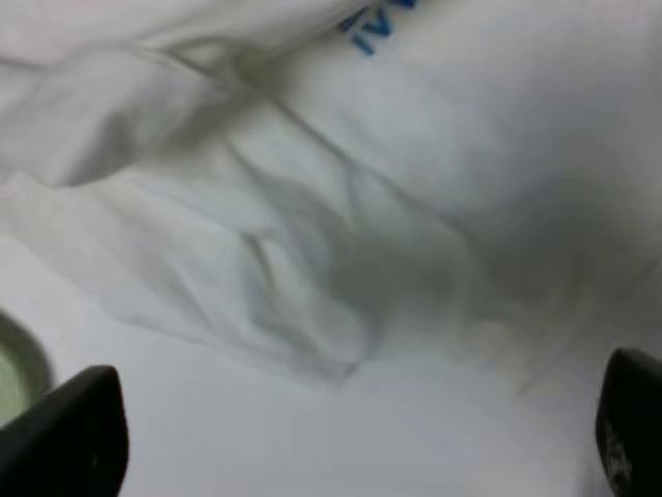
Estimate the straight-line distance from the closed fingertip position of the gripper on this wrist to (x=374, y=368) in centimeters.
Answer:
15.1

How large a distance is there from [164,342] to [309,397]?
6.4 centimetres

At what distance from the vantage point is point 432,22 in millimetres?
278

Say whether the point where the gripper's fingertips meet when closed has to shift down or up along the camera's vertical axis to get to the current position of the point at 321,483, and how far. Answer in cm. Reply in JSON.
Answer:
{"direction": "down", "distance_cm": 6.8}

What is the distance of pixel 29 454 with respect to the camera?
0.090 metres

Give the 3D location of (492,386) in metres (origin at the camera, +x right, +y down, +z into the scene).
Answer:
(0.072, 0.062, 0.290)

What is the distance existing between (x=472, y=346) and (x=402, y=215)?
0.073 meters

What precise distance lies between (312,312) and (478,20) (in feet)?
0.493

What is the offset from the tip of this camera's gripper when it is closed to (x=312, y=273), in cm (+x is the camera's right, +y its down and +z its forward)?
(-1.4, -2.1, 13.8)

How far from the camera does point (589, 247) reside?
31.0 cm

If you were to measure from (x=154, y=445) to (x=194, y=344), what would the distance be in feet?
0.141

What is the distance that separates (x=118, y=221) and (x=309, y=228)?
7.6 centimetres

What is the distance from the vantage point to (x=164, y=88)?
0.814 feet

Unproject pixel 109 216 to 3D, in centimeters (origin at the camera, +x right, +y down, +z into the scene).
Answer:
(-8.9, -1.4, 24.6)

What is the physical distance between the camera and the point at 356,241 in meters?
0.271

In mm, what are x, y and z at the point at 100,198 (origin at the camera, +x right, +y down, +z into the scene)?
(-92, -21, 245)

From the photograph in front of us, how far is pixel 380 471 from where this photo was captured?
0.901 feet

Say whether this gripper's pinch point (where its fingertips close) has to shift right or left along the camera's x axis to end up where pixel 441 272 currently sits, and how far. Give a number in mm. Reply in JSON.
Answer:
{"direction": "right", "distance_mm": 45}

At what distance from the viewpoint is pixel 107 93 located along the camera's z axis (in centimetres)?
24.5

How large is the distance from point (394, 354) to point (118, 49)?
0.169 meters

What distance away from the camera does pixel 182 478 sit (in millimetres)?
256

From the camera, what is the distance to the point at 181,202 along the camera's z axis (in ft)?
0.822
